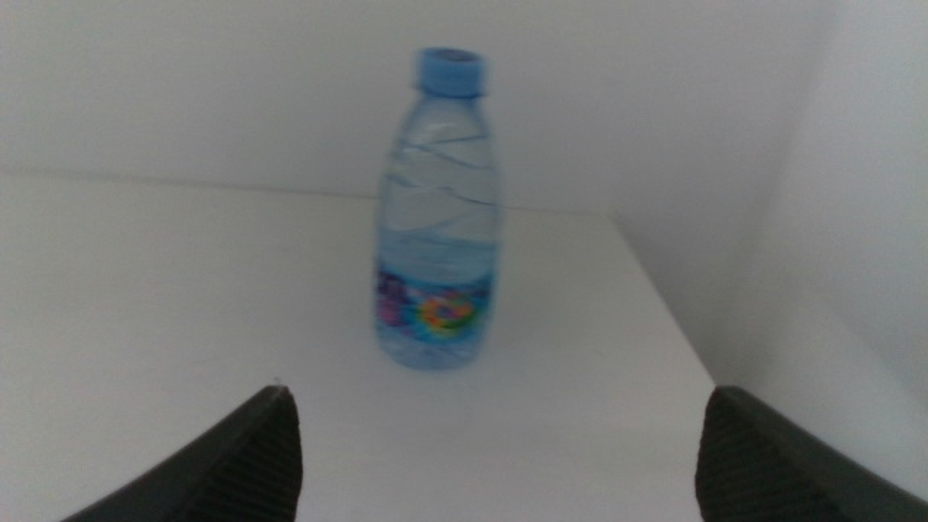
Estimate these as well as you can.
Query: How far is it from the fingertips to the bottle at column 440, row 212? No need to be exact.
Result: roughly 20 cm
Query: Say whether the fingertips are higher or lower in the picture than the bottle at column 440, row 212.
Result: lower
